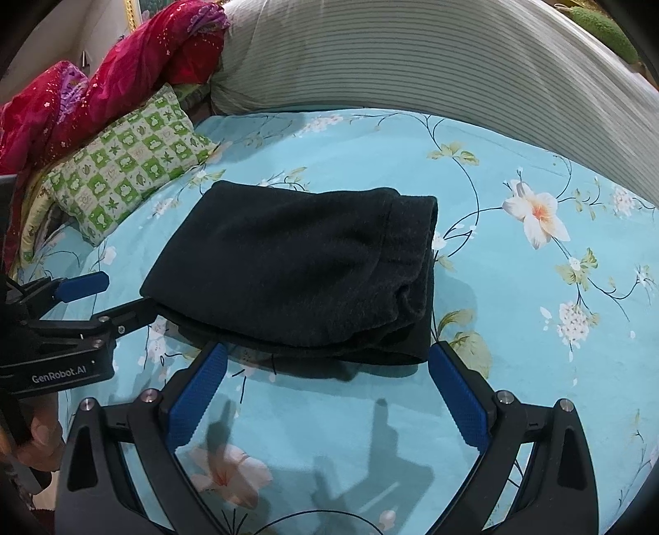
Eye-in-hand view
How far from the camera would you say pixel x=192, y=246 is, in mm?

206 mm

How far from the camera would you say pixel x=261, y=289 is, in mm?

173 mm

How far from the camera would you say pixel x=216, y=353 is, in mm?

105 mm

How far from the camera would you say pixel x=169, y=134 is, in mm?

397 mm

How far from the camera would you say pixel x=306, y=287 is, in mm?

169 mm

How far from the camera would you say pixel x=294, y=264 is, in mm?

175 mm

